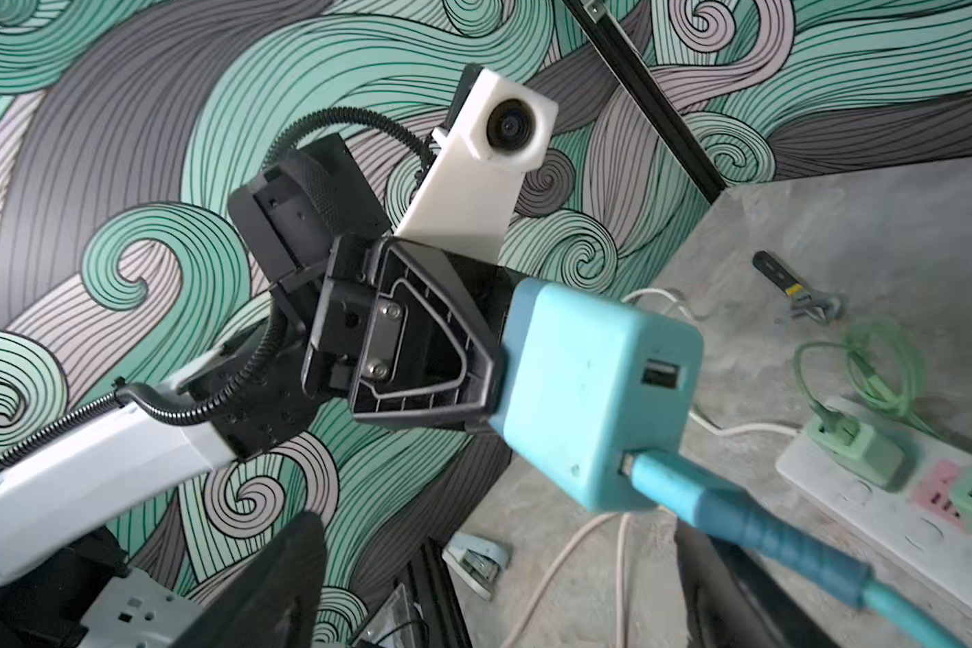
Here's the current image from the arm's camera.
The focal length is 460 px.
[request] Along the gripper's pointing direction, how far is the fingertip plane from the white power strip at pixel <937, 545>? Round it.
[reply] Approximately 0.11 m.
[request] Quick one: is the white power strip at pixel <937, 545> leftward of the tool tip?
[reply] No.
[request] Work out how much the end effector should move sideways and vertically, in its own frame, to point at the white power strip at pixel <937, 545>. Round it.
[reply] 0.26 m right, 0.17 m down.
